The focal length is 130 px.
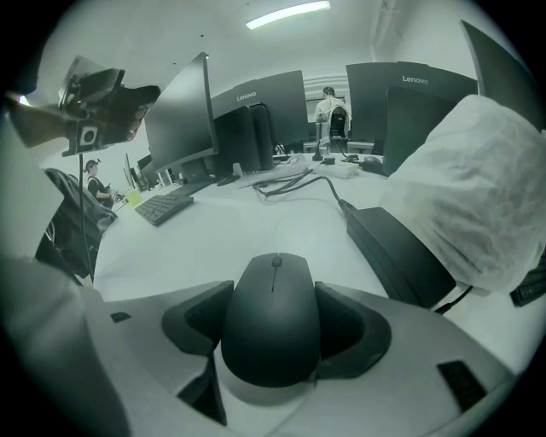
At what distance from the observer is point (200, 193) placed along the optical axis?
417mm

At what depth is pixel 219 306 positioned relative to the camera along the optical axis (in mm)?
85

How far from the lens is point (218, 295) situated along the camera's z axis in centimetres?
8.5

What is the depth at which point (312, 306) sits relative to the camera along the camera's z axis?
0.285 ft

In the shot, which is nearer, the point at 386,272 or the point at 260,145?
the point at 386,272

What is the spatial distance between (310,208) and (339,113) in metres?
2.22

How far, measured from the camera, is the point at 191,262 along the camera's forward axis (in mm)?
153

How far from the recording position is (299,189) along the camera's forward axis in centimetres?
30.1

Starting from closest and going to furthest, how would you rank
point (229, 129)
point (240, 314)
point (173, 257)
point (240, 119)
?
point (240, 314) < point (173, 257) < point (240, 119) < point (229, 129)

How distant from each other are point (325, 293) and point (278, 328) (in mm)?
41

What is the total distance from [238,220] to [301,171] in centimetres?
29.3

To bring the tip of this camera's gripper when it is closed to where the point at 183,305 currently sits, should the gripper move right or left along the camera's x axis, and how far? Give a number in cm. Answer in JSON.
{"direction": "left", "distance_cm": 4.4}

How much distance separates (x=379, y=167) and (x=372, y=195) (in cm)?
23.0

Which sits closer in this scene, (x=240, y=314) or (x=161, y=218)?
(x=240, y=314)

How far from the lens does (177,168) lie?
0.71 meters

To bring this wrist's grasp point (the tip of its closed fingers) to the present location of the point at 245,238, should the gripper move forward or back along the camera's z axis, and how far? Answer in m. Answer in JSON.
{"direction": "forward", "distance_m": 0.076}

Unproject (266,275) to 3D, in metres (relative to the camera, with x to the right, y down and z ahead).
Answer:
(-0.007, 0.050, 0.110)

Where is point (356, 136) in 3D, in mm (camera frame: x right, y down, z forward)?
(359, -361, 454)

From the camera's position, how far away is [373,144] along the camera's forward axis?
194.2 centimetres

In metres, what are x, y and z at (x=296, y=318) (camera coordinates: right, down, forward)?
(0.015, 0.069, 0.075)

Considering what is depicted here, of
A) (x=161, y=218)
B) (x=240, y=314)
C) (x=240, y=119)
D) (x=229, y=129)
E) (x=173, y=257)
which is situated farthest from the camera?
(x=229, y=129)

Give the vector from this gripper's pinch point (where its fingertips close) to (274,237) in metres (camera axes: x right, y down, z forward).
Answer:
(0.007, -0.028, 0.069)

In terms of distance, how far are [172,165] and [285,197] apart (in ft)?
1.65

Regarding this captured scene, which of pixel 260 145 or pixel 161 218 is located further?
pixel 260 145

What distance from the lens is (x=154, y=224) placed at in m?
0.25

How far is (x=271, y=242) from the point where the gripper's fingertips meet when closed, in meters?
0.07

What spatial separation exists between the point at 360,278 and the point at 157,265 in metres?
0.27
